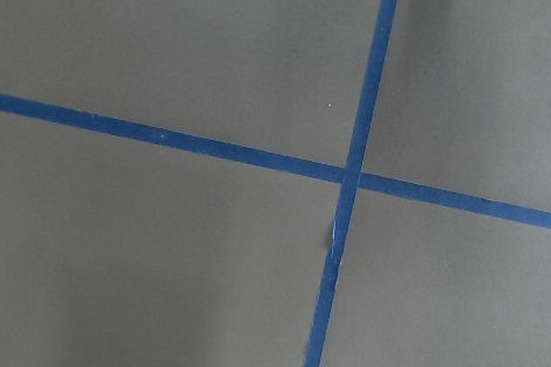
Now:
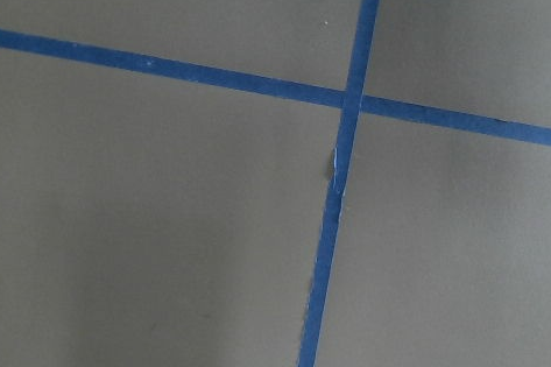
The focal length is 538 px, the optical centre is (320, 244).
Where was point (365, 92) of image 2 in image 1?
[363, 170]
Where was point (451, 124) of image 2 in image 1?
[442, 201]
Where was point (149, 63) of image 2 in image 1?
[163, 136]
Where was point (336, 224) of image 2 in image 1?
[332, 291]
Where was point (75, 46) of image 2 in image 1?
[92, 116]
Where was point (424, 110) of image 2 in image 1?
[417, 188]
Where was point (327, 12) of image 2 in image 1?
[331, 95]
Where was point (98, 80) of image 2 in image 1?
[113, 150]
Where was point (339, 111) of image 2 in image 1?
[339, 186]
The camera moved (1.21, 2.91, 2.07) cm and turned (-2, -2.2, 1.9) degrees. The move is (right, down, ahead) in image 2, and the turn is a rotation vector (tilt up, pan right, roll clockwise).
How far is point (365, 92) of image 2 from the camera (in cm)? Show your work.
Same point in image 1: (363, 170)
Lens distortion: small
Without the rotation = (363, 170) rotated by (2, 2.2, -1.9) degrees = (381, 149)
Shift in y = 149 − 92 = 57 px
Pixels from centre = 149 − 244 = -95 px
Depth = (focal length × move down − pixels from centre × move ahead) / shift = (538 × 2.91 − (-95) × 2.07) / 57 = (1565.58 − (-196.65)) / 57 = 1762.23 / 57 = 30.9 cm
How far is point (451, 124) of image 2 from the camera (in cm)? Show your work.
Same point in image 1: (442, 201)
Lens distortion: small
Without the rotation = (442, 201) rotated by (2, 2.2, -1.9) degrees = (463, 177)
Shift in y = 177 − 124 = 53 px
Pixels from centre = 177 − 244 = -67 px
Depth = (focal length × move down − pixels from centre × move ahead) / shift = (538 × 2.91 − (-67) × 2.07) / 53 = (1565.58 − (-138.69)) / 53 = 1704.27 / 53 = 32.2 cm
